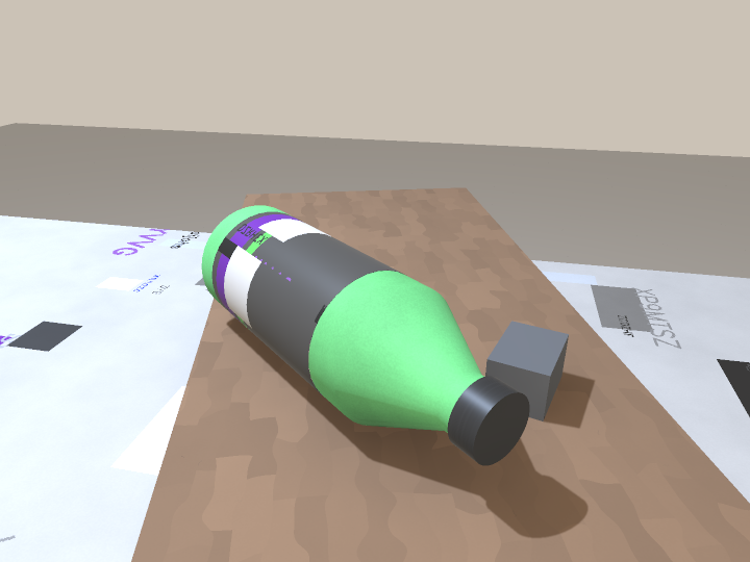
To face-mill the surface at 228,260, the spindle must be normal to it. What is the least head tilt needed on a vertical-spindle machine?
60°

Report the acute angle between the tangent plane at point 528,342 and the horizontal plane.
0°

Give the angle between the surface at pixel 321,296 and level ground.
39°

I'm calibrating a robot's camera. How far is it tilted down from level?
25°

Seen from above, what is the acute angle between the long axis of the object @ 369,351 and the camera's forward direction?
37°

